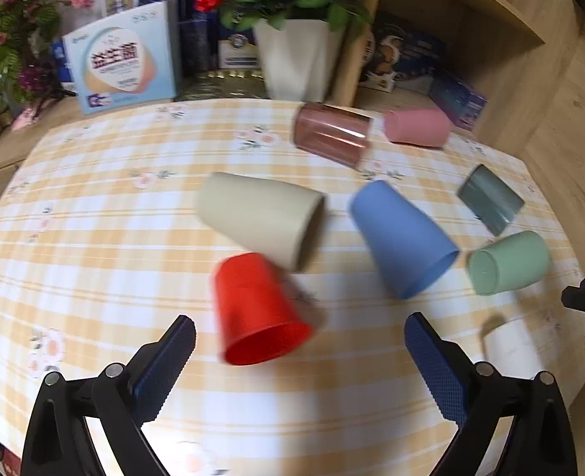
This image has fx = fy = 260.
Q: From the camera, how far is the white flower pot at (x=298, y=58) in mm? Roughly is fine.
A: The camera is separated from the white flower pot at (x=298, y=58) by 372 mm.
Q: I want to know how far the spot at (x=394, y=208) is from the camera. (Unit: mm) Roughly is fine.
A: The camera sees the spot at (x=394, y=208) at a depth of 216 mm.
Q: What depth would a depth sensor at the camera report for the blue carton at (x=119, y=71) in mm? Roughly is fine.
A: From the viewpoint of this photo, the blue carton at (x=119, y=71) is 386 mm away.
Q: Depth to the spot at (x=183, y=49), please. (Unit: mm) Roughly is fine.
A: The scene depth at the spot at (x=183, y=49) is 474 mm.
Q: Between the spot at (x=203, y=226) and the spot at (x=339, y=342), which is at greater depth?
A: Seen from the camera, of the spot at (x=203, y=226) and the spot at (x=339, y=342) the further one is the spot at (x=203, y=226).
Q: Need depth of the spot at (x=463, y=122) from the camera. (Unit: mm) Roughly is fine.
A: The spot at (x=463, y=122) lies at roughly 544 mm from the camera.
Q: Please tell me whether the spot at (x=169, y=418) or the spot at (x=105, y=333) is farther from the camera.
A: Of the two, the spot at (x=169, y=418) and the spot at (x=105, y=333), the farther is the spot at (x=105, y=333).
